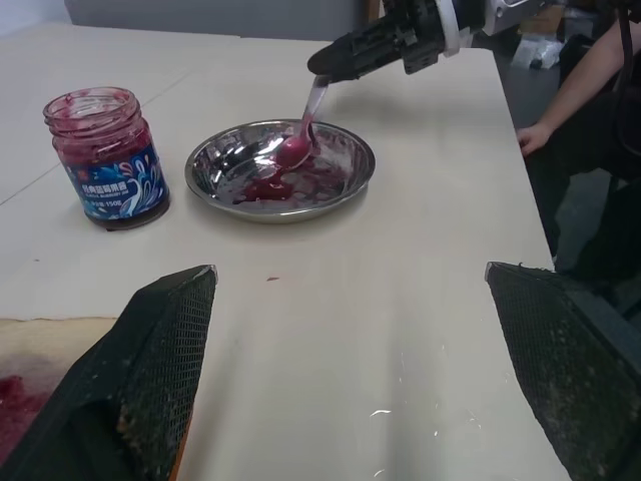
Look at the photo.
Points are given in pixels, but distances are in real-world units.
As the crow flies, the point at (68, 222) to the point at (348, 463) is 10 inches.
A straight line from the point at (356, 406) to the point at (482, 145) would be 11 inches long.
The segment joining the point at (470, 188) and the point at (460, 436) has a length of 8 inches.
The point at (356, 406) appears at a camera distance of 7 inches.
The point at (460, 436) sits 7 inches from the camera.
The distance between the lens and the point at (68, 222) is 11 inches.
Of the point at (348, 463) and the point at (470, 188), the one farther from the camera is the point at (470, 188).
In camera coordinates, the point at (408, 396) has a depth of 7 inches.
